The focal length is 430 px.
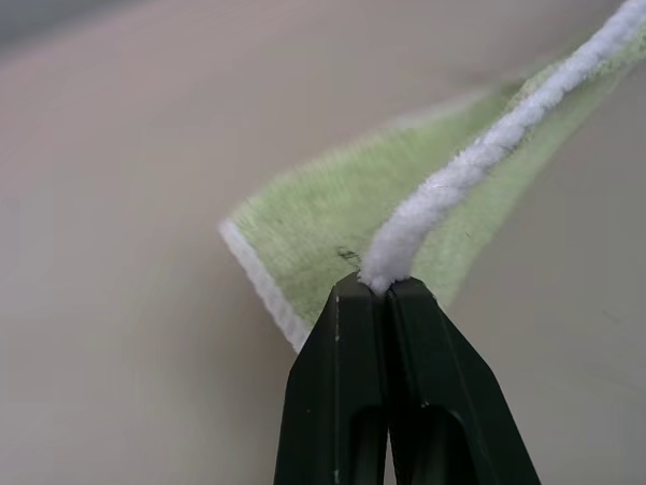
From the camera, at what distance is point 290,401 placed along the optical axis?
0.062m

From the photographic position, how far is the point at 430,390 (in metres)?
0.060

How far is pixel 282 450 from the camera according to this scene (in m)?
0.057

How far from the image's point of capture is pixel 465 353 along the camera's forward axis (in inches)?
2.66

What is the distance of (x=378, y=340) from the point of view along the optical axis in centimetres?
7.0

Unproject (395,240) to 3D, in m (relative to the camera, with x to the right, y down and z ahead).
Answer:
(0.015, 0.000, 0.090)

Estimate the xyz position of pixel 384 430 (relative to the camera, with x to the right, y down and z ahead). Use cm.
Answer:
(0.9, 2.7, 6.0)

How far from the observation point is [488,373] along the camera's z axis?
65 mm

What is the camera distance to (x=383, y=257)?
0.286 ft

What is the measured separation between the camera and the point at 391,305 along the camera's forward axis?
7.6 centimetres

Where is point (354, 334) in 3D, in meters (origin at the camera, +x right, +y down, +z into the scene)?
(0.005, 0.015, 0.068)

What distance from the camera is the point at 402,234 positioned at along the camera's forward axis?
0.091m
